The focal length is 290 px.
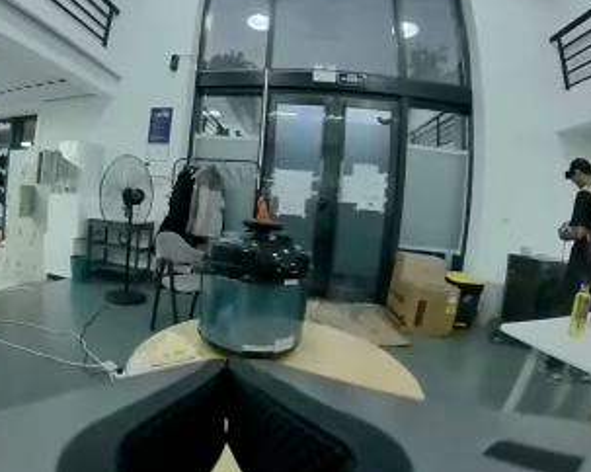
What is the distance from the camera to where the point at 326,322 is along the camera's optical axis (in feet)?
9.44

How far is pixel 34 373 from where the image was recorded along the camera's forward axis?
1150 mm

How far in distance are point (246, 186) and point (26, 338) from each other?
2697 mm

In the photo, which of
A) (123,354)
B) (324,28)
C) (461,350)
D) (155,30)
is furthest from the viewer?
(324,28)

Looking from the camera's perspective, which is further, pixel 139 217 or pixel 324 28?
pixel 324 28

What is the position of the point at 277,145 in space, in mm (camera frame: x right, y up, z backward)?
(-189, 1093, -3470)

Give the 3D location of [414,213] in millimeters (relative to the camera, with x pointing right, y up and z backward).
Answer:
(1463, 263, -3636)

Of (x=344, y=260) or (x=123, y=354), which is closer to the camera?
(x=123, y=354)

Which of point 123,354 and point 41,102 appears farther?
point 41,102

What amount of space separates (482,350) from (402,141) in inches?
93.95

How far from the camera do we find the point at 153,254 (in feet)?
10.38

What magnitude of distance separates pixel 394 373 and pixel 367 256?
3.09 m

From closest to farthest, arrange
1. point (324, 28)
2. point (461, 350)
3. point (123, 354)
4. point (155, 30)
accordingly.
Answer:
point (123, 354)
point (461, 350)
point (155, 30)
point (324, 28)

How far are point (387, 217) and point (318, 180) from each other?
93.2 centimetres

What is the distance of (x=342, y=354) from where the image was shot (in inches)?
27.03

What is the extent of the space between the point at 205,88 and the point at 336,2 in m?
2.13

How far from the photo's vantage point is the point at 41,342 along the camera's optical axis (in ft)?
4.75

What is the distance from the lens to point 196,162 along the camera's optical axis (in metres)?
3.26

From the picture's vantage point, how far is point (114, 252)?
3178 millimetres

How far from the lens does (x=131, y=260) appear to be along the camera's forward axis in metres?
3.11

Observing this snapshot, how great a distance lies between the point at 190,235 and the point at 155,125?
1.43 metres

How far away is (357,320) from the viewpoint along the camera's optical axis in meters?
3.04

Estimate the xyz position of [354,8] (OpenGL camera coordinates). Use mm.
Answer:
(918, 2975, -3382)
